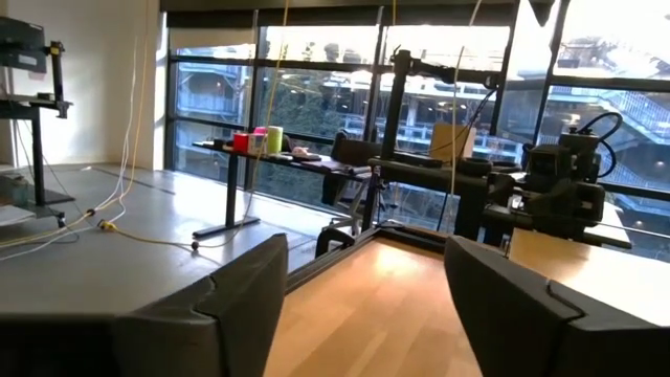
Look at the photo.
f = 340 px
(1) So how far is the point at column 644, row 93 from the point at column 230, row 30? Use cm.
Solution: Around 410.7cm.
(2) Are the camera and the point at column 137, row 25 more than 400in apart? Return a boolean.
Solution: False
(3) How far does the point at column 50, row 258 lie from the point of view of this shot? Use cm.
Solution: Maybe 209.4cm.
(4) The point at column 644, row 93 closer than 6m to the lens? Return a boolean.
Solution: True
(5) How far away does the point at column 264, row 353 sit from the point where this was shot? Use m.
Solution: About 0.083m from the camera.
